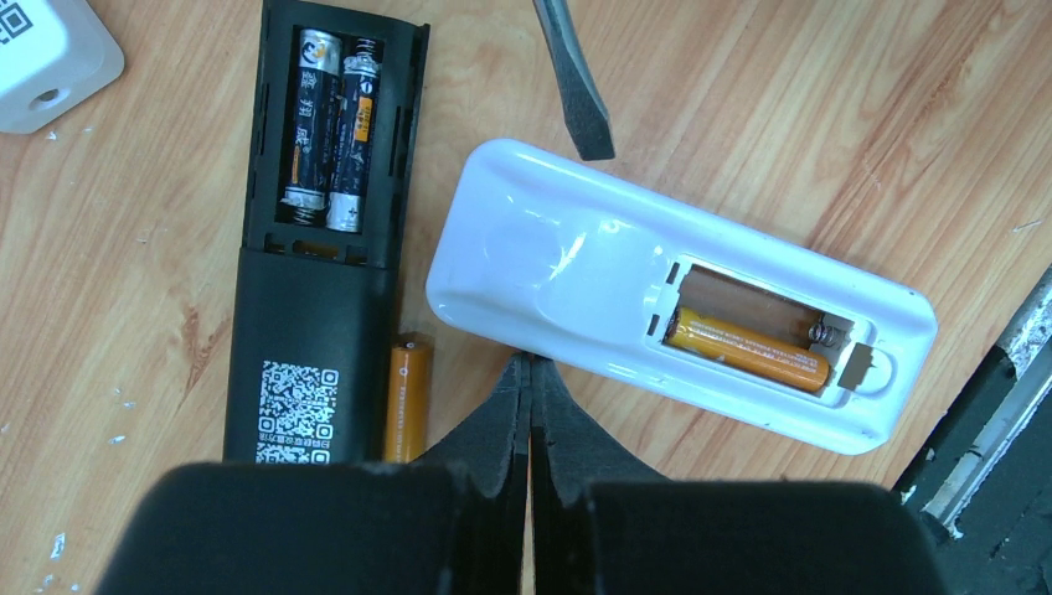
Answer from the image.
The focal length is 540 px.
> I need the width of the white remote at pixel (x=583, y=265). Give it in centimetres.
4.6
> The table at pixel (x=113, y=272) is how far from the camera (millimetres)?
142
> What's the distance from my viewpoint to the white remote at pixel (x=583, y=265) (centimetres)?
12.9
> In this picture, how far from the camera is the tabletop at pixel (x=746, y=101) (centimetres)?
14.5
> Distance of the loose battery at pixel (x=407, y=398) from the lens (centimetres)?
14.3
